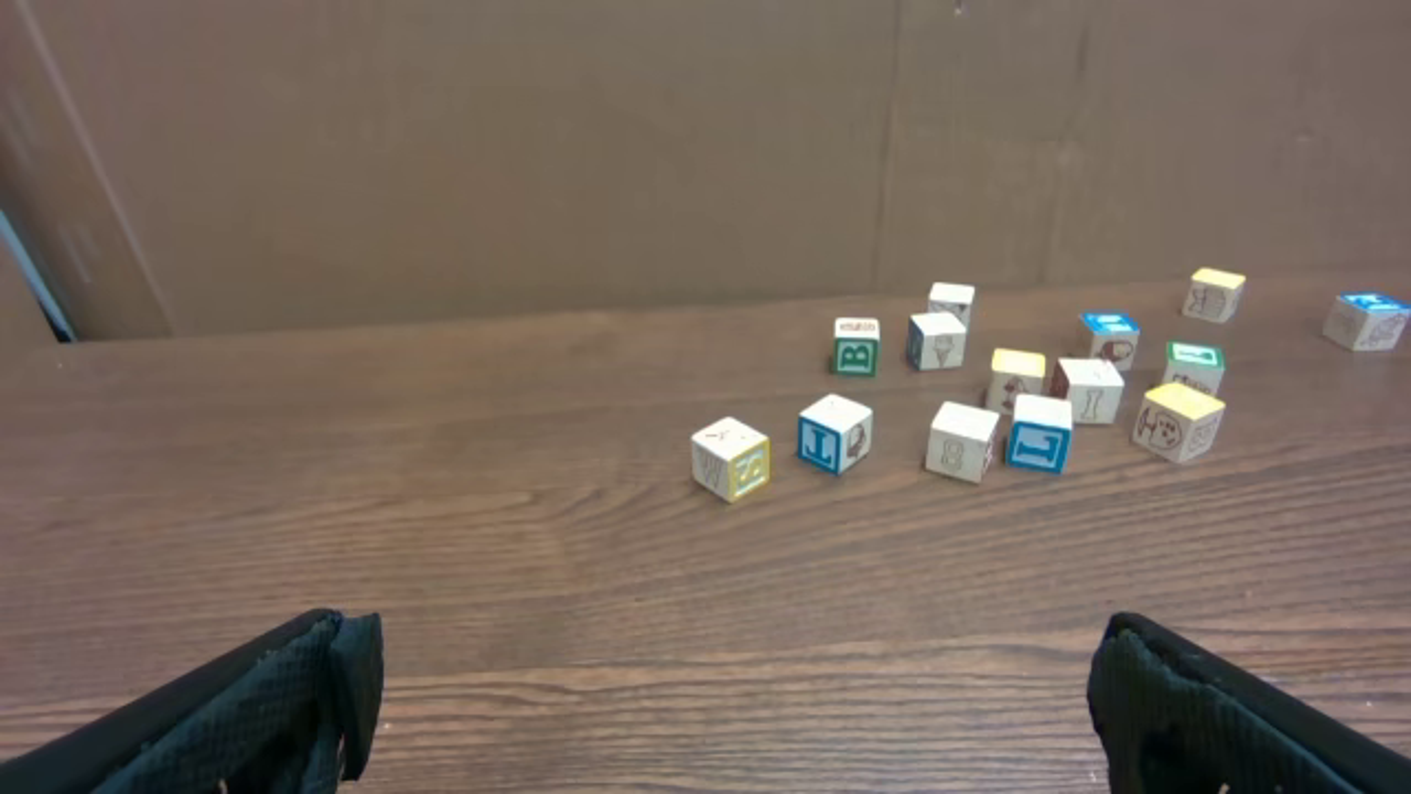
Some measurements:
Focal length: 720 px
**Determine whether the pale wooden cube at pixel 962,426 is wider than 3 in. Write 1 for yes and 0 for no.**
0

